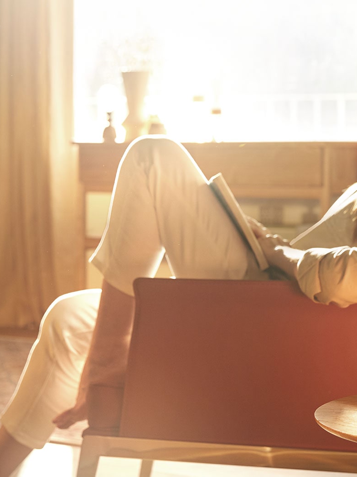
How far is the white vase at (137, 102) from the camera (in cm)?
377.0
